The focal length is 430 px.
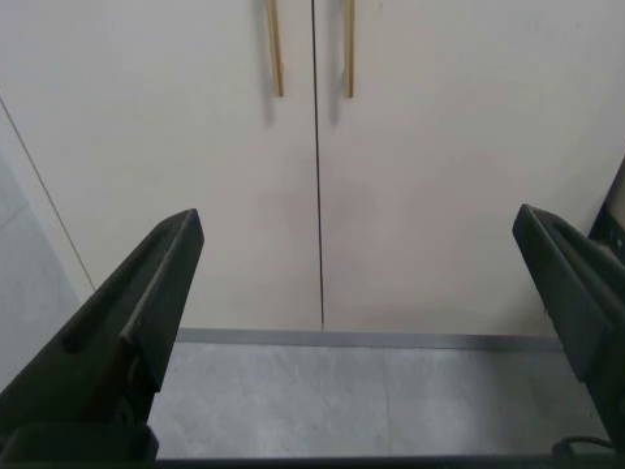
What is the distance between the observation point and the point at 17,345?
62.3 cm

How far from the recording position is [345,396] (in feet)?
2.54

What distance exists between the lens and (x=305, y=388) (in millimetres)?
790

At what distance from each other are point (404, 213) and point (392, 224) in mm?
26

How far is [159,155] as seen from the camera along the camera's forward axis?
0.57 metres

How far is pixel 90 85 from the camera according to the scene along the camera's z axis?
0.52 metres

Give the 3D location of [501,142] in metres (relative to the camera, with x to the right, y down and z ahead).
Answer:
(0.237, -0.115, 0.525)

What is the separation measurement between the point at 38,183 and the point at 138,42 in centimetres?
27.0

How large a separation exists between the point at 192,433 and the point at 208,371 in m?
0.12

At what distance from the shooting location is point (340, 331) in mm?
767

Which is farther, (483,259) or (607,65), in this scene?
(483,259)

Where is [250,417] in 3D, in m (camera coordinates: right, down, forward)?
(-0.110, 0.325, 0.750)

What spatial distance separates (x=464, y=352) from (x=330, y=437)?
0.32 m

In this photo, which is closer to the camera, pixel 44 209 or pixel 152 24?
pixel 152 24

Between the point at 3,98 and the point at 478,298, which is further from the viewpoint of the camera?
the point at 478,298

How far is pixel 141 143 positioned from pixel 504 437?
733 mm

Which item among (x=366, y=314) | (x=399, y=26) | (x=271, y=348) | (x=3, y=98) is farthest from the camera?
(x=271, y=348)

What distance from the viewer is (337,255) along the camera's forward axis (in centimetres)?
65.8

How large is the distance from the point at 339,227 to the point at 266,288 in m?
0.17

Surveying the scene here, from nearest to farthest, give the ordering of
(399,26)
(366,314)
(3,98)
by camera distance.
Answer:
(399,26) → (3,98) → (366,314)

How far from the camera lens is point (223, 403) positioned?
772mm

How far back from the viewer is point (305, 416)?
2.456ft

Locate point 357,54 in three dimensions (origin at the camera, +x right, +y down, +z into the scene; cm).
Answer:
(5.0, -20.0, 47.4)
